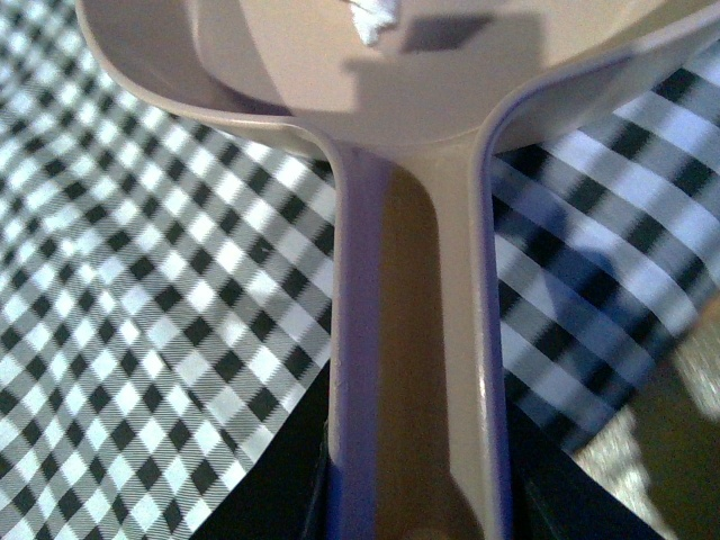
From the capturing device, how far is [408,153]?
104 mm

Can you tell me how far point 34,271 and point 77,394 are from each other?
75 millimetres

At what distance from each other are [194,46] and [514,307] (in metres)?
0.159

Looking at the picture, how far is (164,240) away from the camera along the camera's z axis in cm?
20.3

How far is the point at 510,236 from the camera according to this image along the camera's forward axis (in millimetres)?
148

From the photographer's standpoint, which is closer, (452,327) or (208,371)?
(452,327)

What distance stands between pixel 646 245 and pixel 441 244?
0.260ft

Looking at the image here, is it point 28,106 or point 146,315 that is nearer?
point 146,315

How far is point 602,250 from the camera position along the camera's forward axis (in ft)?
0.450

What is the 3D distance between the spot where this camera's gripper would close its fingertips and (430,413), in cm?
1.9

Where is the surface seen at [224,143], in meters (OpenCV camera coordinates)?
(-0.061, -0.060, 0.202)

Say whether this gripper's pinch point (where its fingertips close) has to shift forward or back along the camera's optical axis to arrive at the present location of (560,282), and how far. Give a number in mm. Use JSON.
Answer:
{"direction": "forward", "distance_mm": 38}

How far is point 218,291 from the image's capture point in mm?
185

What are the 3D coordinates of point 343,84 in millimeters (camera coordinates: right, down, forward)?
(-6, -72, 168)

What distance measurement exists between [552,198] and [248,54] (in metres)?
0.129

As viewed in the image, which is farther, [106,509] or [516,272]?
[106,509]

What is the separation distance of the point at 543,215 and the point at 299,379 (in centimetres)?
10.1

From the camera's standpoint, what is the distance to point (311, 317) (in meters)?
0.167

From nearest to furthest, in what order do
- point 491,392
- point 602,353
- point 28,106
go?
point 491,392 → point 602,353 → point 28,106

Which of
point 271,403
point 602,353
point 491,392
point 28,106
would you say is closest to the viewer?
point 491,392

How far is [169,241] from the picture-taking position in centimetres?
20.1

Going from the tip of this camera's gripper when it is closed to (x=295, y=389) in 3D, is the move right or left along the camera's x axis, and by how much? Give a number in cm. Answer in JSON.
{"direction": "left", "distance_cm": 3.2}

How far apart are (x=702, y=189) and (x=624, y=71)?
0.065 meters

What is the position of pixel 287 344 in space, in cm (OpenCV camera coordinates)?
(-2.7, 2.5, 16.8)

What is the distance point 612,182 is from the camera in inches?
5.50

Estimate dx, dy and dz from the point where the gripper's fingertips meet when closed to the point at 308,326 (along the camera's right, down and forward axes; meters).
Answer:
(-0.028, -0.003, 0.064)

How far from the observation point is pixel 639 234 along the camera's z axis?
13.4 cm
